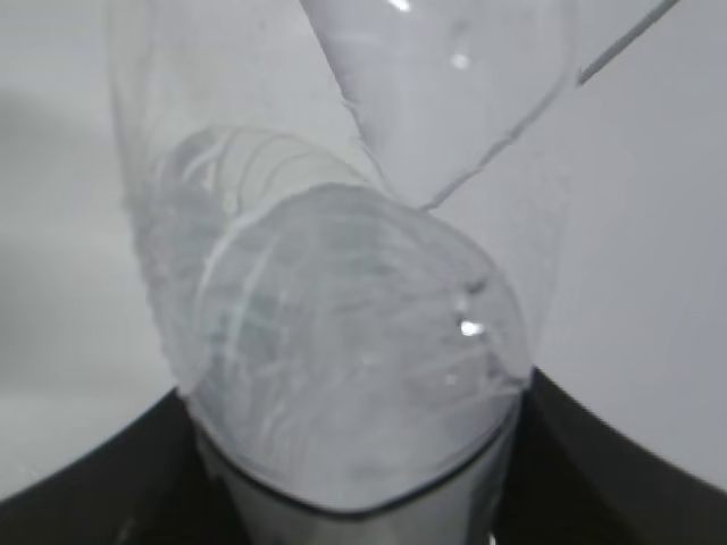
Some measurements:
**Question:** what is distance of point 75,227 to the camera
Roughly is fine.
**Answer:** 24 centimetres.

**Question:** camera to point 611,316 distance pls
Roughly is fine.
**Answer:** 32 centimetres.

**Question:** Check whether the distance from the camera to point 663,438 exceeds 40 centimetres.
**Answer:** No.

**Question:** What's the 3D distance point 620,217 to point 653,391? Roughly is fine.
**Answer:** 10 centimetres.

